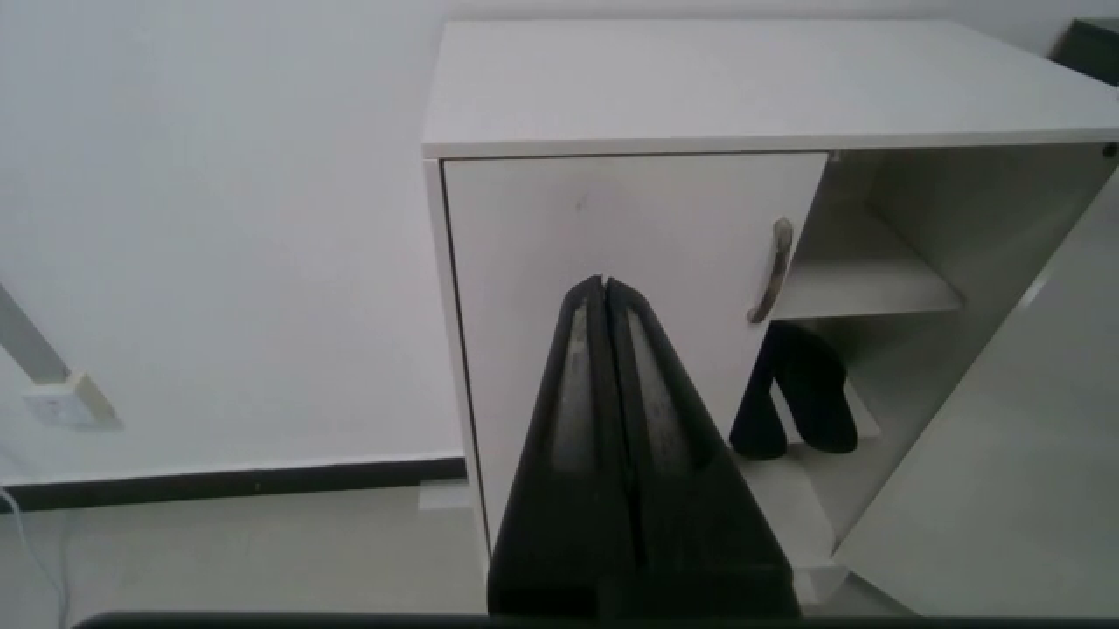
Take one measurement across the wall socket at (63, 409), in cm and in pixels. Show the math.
Real size ≈ 9.1 cm
Edge pixels: (37, 418), (103, 397)
Size in the image = √((103 − 37)² + (418 − 397)²) = 69 px
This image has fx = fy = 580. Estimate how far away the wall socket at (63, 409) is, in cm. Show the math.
Distance = focal length × real size ÷ size in the image = 580 × 9.1 ÷ 69 = 76.5 cm
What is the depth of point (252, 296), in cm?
71.7
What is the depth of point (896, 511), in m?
0.690
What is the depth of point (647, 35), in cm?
49.8
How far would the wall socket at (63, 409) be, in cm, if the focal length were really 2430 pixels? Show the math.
Distance = focal length × real size ÷ size in the image = 2430 × 9.1 ÷ 69 = 320.5 cm
